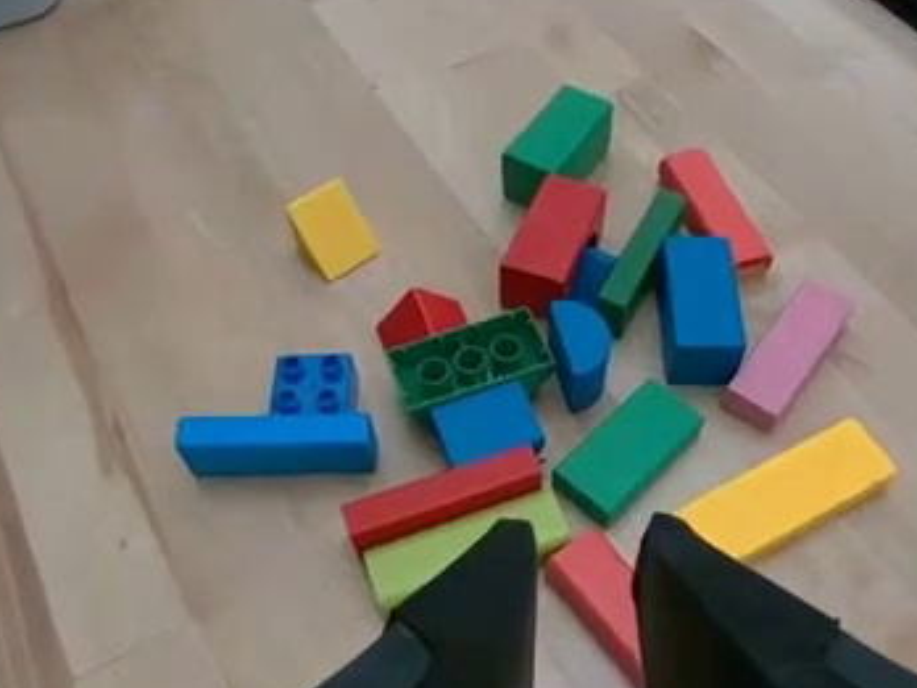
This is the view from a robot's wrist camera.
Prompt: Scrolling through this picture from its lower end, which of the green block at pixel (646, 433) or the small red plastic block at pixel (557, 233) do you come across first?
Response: the green block

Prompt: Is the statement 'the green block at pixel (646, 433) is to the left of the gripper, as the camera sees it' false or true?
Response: false

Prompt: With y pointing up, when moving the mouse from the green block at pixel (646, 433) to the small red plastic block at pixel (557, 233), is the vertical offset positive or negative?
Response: positive

